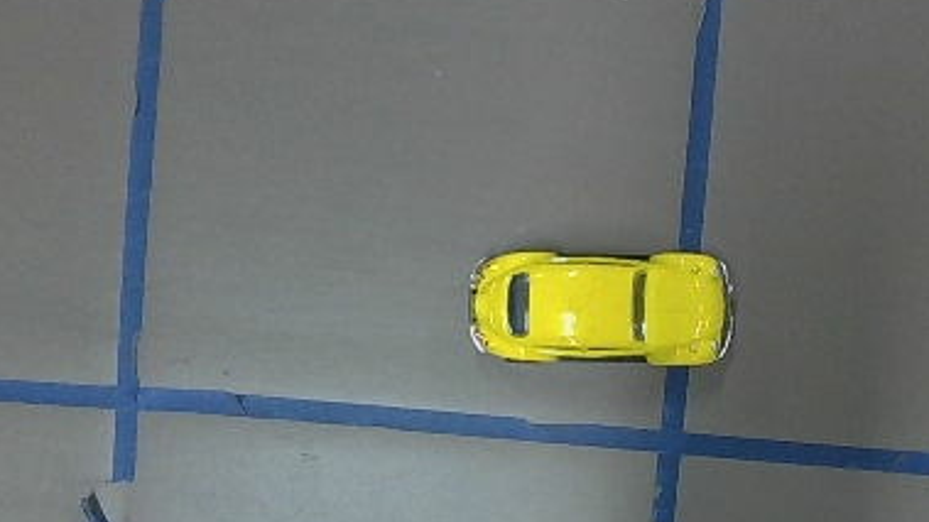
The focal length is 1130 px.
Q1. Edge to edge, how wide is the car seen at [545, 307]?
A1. 4.3 centimeters

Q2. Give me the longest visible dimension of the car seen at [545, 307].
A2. 11.1 centimeters

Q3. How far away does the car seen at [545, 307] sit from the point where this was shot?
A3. 46.9 centimeters

